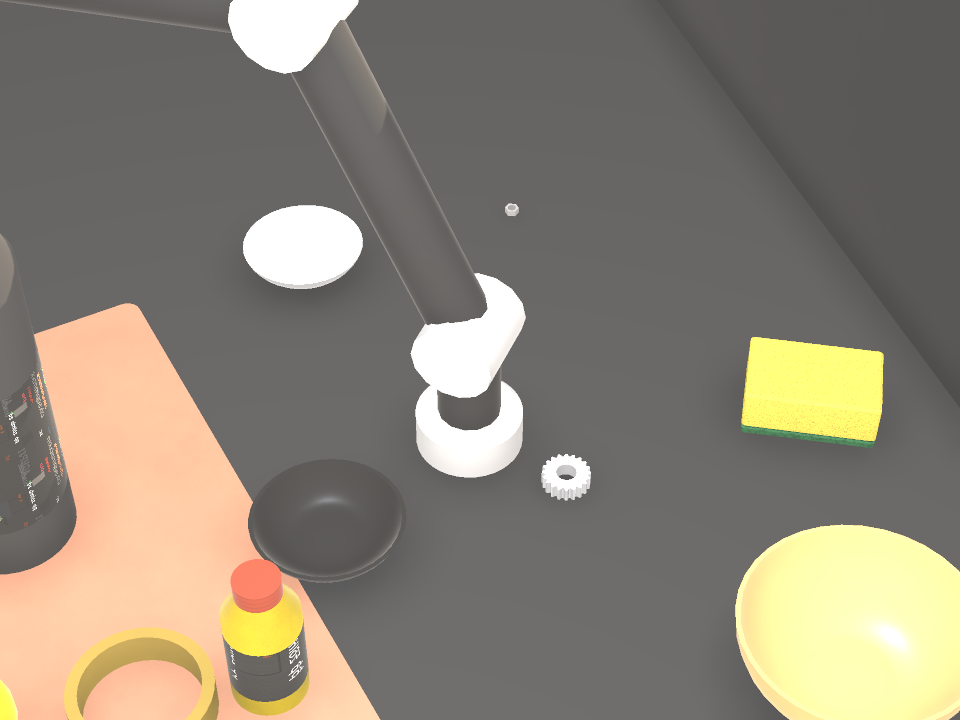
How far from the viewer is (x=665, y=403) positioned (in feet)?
4.317

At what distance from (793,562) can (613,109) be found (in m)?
0.534

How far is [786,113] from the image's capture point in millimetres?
1471

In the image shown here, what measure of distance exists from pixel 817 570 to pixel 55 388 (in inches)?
22.04

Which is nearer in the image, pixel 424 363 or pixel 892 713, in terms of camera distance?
pixel 892 713

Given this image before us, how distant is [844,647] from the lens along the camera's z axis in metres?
1.159

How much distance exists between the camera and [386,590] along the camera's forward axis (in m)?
1.196

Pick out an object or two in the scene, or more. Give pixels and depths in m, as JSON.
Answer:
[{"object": "sponge", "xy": [813, 392], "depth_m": 1.270}, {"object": "gear", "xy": [566, 485], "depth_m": 1.247}]

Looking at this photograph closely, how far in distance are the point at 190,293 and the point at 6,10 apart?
434 millimetres

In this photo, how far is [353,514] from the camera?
4.057 ft

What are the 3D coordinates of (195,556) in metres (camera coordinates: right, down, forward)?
(-0.190, 0.131, 1.216)

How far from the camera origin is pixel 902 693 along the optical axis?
113.3cm

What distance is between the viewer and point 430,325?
1190mm

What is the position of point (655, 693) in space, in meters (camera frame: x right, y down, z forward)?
(0.110, 0.208, 1.139)

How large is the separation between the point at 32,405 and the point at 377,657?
268 mm

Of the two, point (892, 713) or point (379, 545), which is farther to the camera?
point (379, 545)

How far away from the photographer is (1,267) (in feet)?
3.484

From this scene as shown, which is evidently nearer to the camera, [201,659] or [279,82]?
[201,659]
